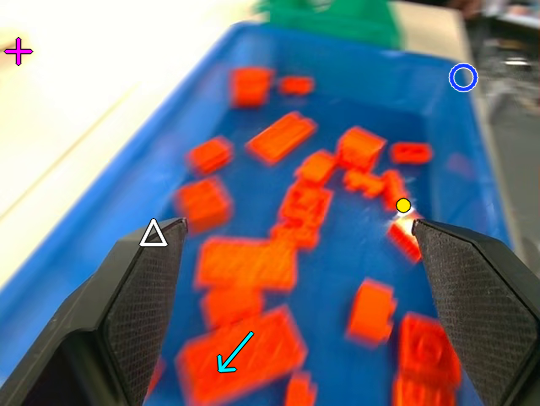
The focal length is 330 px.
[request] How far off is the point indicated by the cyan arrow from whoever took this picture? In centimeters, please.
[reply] I'd say 16.8cm.
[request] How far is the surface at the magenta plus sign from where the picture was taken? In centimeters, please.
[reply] About 37.4cm.
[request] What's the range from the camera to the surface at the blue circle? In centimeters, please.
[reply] Approximately 29.6cm.
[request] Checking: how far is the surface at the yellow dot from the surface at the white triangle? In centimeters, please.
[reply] It comes to 22.4cm.
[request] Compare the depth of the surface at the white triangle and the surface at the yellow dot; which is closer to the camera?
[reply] The surface at the white triangle is in front.
